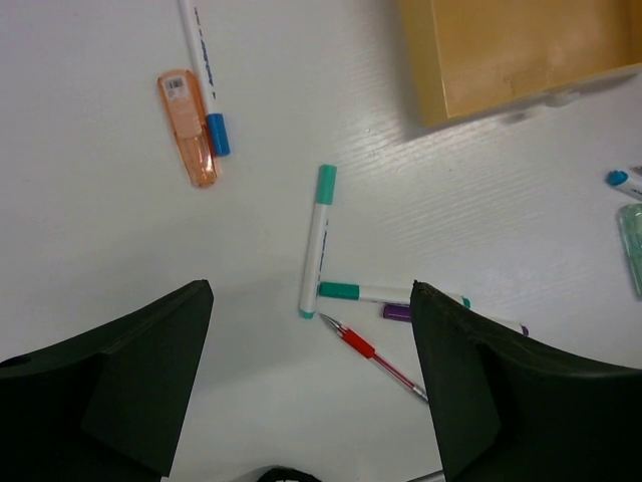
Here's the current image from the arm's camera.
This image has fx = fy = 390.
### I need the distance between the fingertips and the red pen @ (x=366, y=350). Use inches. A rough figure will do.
Measured at the fingertips, my distance to the red pen @ (x=366, y=350) is 7 inches.

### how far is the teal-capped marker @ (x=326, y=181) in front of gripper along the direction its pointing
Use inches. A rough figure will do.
The fingertips would draw level with the teal-capped marker @ (x=326, y=181) after a forward move of 6 inches.

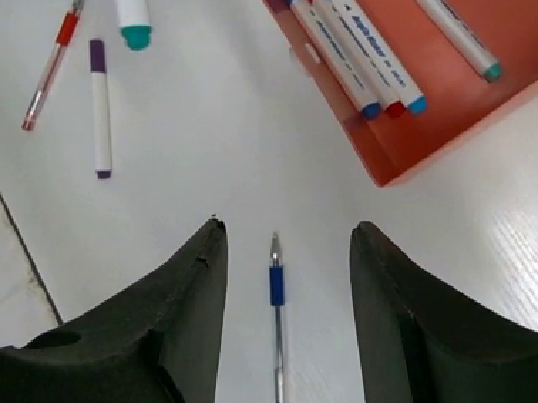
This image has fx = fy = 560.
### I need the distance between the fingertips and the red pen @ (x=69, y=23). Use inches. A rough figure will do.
Measured at the fingertips, my distance to the red pen @ (x=69, y=23) is 17 inches.

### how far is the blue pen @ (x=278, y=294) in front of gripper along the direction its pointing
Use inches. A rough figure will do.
The fingertips would draw level with the blue pen @ (x=278, y=294) after a forward move of 4 inches.

